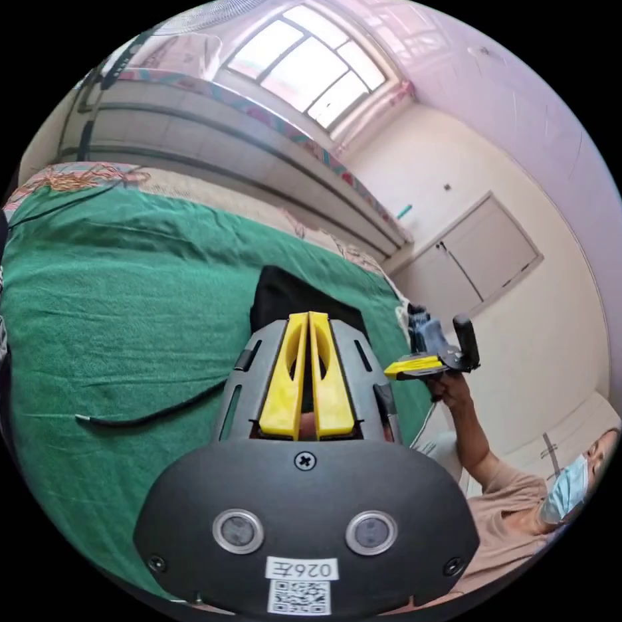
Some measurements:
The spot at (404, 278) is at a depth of 3.1 m.
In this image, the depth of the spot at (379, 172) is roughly 3.2 m.
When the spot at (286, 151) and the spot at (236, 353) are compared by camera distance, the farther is the spot at (286, 151).
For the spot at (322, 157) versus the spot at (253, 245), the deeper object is the spot at (322, 157).
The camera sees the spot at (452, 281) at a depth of 2.6 m.
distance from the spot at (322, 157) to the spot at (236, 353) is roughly 1.6 m
